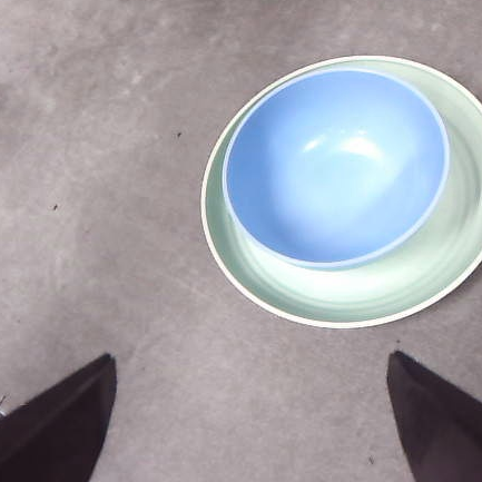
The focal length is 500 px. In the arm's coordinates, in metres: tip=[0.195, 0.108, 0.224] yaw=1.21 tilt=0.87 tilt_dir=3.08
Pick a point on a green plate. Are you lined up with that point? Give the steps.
Green plate: pixel (384, 289)
Spot straight below the gripper: (360, 443)
Error right in the image ≈ 0.024 m
Error up in the image ≈ 0.090 m
Image right, in the arm's axes = (cos(yaw), sin(yaw)) = (cos(1.21), sin(1.21)) = (0.353, 0.936)
Image up, in the arm's axes = (-sin(yaw), cos(yaw)) = (-0.936, 0.353)
Move = error right × image right + error up × image up = 0.024 × (0.353, 0.936) + 0.090 × (-0.936, 0.353) = (-0.076, 0.054) m
Goal = tip + move = (0.195, 0.108) + (-0.076, 0.054) = (0.119, 0.162) m
Length of the move = √((-0.076)² + 0.054²) = 0.093 m
Lined up (within 0.02 m)? 0.093 ≥ 0.02, so no
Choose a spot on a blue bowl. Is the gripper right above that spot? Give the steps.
Blue bowl: pixel (335, 166)
Spot straight below the gripper: (360, 443)
Error right in the image ≈ -0.002 m
Error up in the image ≈ 0.193 m
Image right, in the arm's axes = (cos(yaw), sin(yaw)) = (cos(1.21), sin(1.21)) = (0.353, 0.936)
Image up, in the arm's axes = (-sin(yaw), cos(yaw)) = (-0.936, 0.353)
Move = error right × image right + error up × image up = -0.002 × (0.353, 0.936) + 0.193 × (-0.936, 0.353) = (-0.181, 0.066) m
Goal = tip + move = (0.195, 0.108) + (-0.181, 0.066) = (0.014, 0.174) m
Length of the move = √((-0.181)² + 0.066²) = 0.193 m
Lined up (within 0.02 m)? 0.193 ≥ 0.02, so no
